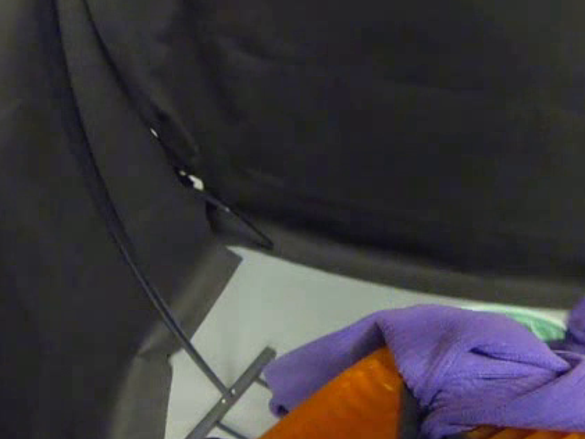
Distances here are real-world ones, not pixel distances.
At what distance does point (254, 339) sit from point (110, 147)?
56.2 cm

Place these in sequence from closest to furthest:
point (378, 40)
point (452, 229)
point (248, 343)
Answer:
point (378, 40) → point (452, 229) → point (248, 343)

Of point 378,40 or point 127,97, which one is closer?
point 378,40

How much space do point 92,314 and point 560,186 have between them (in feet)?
3.09

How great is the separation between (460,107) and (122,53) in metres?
0.60

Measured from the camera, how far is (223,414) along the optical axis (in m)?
0.87

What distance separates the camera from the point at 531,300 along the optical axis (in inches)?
35.46

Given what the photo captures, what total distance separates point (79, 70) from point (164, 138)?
0.26 m

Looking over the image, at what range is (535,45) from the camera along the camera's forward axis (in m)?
0.50

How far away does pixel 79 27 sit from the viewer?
62.5 centimetres

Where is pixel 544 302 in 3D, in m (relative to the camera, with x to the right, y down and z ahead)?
(0.555, 0.238, 0.889)

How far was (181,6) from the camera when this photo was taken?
669 millimetres

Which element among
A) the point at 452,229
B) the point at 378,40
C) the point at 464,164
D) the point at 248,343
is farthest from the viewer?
the point at 248,343

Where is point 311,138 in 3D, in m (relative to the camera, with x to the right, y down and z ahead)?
(0.032, -0.163, 0.782)

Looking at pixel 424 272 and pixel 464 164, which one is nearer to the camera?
pixel 464 164

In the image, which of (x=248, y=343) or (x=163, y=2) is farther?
(x=248, y=343)

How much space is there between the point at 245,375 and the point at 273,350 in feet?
0.31

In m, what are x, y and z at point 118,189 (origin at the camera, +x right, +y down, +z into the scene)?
(-0.340, -0.050, 0.814)

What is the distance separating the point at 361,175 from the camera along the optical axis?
81.1cm

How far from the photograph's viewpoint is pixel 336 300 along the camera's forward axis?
1041 millimetres

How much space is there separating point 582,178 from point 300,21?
0.56 metres

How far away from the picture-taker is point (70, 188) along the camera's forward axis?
72.1 cm

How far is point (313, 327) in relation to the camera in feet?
3.30
